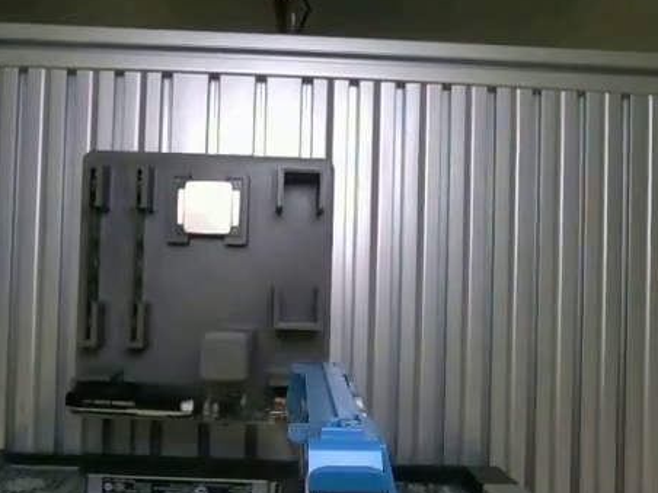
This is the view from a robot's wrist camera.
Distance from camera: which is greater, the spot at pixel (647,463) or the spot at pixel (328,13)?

The spot at pixel (328,13).

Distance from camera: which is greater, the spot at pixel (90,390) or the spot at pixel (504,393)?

The spot at pixel (504,393).

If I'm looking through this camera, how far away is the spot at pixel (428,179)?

About 19.5 inches.

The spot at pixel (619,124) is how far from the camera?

About 20.4 inches.

